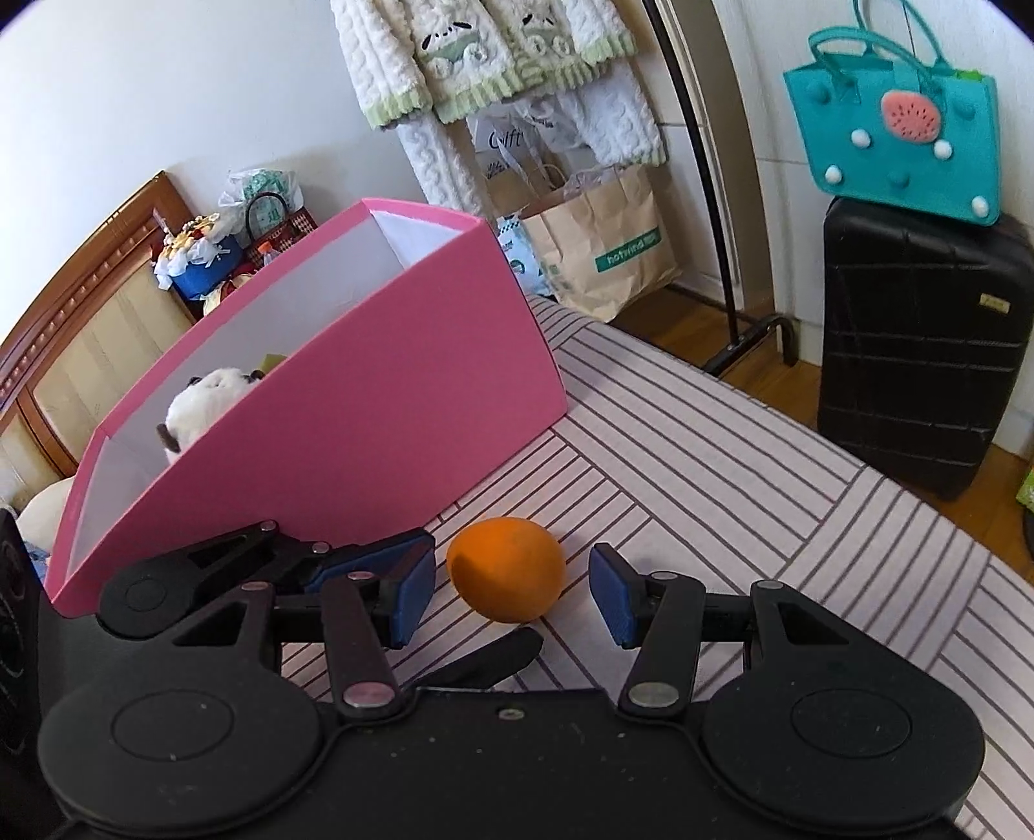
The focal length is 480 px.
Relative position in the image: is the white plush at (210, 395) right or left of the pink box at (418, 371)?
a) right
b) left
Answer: b) left
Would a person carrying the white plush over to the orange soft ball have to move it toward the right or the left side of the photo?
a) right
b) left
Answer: a) right
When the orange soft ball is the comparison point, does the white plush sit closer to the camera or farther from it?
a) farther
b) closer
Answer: a) farther
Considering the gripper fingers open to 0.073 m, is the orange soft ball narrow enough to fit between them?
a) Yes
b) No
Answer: a) Yes
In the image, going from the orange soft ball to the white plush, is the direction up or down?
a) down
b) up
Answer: b) up
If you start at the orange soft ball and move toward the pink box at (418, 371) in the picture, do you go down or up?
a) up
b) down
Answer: a) up
